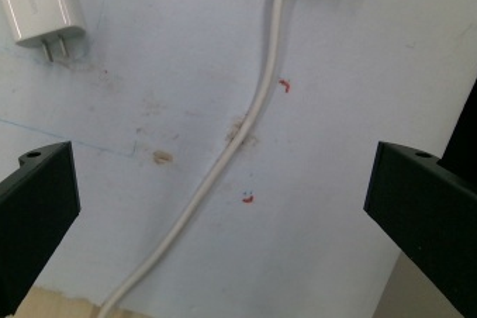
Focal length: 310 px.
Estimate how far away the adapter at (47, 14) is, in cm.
20.7
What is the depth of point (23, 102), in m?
0.24
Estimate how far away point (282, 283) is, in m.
0.27
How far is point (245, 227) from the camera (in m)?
0.26
